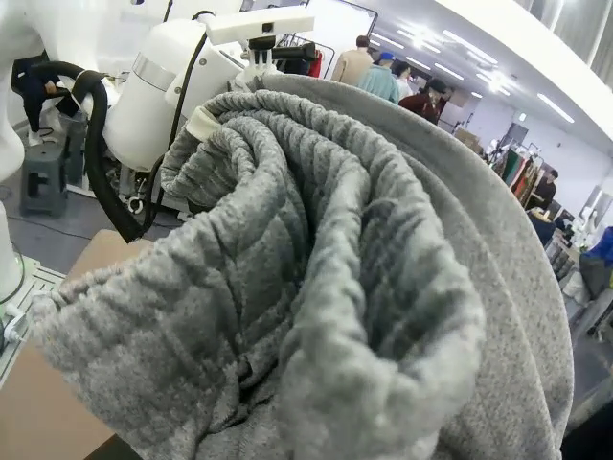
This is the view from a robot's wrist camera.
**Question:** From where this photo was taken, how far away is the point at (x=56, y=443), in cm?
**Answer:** 35.9

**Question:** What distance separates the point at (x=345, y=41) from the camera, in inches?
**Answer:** 145.8

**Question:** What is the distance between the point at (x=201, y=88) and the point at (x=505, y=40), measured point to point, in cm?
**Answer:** 405.7

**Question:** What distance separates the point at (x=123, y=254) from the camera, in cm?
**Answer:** 76.2

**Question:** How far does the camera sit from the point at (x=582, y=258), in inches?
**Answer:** 89.6

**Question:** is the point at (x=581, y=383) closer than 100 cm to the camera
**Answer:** No

